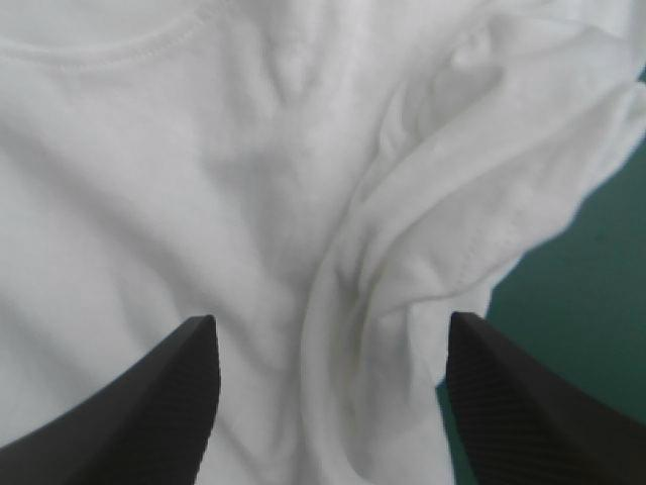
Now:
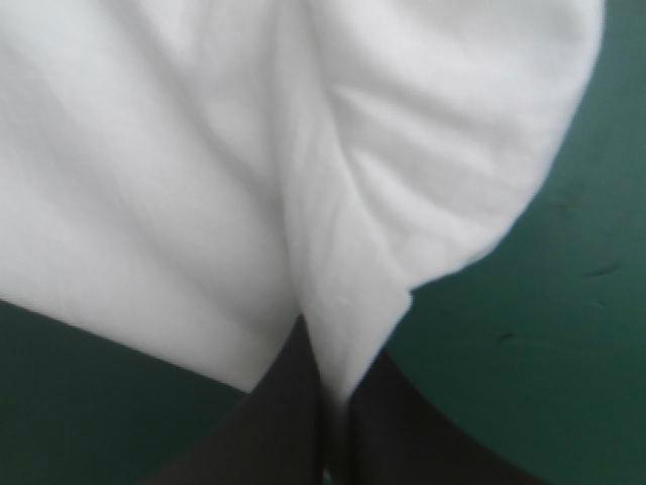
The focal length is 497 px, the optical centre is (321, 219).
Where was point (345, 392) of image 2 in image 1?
on the gripper
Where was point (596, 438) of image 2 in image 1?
out of view
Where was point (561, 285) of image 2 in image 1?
out of view
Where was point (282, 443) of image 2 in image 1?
on the gripper
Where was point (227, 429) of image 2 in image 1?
on the gripper
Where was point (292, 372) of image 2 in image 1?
on the gripper
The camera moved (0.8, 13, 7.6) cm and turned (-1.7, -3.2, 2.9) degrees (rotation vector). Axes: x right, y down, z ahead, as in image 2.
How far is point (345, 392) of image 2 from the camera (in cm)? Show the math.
Same point in image 1: it moves with the camera, so can't triangulate
Estimated depth ≈ 9.1 cm
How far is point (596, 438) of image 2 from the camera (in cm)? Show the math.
Same point in image 1: out of view, so can't triangulate
Estimated depth ≈ 15.5 cm
